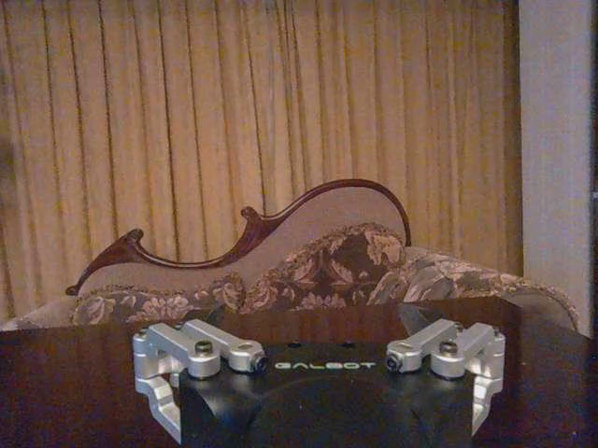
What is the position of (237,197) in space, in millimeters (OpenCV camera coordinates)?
(-362, -184, 2329)

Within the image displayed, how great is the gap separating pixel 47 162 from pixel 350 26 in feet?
6.836

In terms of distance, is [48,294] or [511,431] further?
[48,294]

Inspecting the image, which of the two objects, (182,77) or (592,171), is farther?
(182,77)

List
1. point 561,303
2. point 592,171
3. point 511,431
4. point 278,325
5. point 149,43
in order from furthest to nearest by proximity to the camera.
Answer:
point 149,43
point 592,171
point 561,303
point 278,325
point 511,431

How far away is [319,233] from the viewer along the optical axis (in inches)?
68.76

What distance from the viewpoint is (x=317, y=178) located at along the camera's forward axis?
2.353 m

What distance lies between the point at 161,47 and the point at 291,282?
169.8 cm

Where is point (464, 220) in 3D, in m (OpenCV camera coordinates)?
(1.145, -0.037, 2.447)

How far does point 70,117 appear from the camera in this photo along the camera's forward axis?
7.261 feet

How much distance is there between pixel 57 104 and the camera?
86.74 inches

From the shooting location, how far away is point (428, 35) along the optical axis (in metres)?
2.363

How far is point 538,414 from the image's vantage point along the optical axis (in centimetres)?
34.5

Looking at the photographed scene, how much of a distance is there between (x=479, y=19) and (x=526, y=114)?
33.42 inches

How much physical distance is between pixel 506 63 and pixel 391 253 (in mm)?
1757

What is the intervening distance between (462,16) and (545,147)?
1.118 m

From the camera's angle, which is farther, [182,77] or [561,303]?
[182,77]

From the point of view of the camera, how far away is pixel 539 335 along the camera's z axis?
0.510 meters

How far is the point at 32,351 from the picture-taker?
544 mm

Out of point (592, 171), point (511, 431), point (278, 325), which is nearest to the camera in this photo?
point (511, 431)

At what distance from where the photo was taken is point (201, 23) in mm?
2229

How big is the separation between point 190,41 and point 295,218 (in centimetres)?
134.5

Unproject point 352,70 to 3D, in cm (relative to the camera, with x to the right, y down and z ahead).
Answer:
(37.3, -100.4, 233.9)
